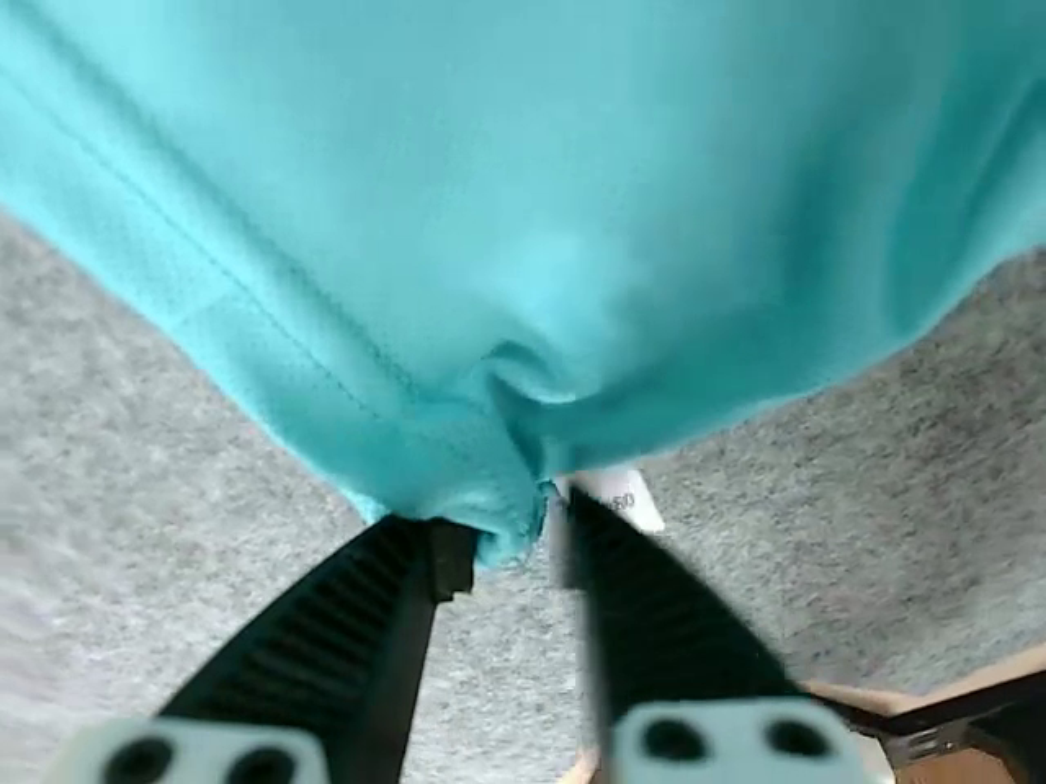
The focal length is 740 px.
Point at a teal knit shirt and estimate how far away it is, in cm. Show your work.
Pixel: (540, 195)
Edges: (100, 282), (976, 282)
Size in pixels = 976 − 100 = 876 px
Actual size ≈ 13.4 cm
Depth = focal length × actual size / size in pixels = 740 × 13.4 / 876 = 11.3 cm
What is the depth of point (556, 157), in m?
0.10
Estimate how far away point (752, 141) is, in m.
0.10
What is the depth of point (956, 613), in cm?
21.4
